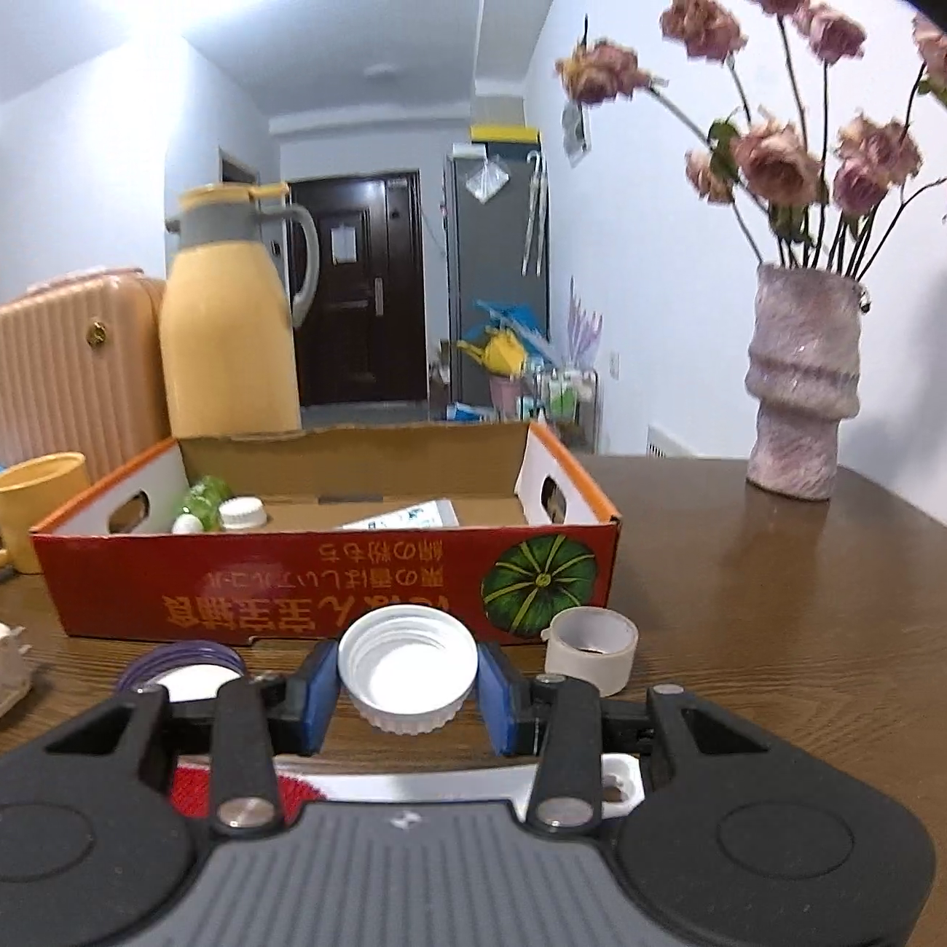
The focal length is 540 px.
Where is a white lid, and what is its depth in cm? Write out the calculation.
Position in the image: (242, 511)
Edge pixels: (220, 516), (264, 510)
Apparent size = sqrt((264 - 220)^2 + (516 - 510)^2) = 44 px
Physical size ≈ 3.7 cm
Depth = focal length * physical size / apparent size = 540 * 3.7 / 44 = 45.4 cm
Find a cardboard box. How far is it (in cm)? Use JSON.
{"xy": [529, 551], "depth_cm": 25.4}
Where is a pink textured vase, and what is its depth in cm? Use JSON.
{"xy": [805, 347], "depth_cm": 40.0}
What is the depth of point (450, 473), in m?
0.47
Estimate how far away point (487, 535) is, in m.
0.25
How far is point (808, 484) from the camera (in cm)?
45.1
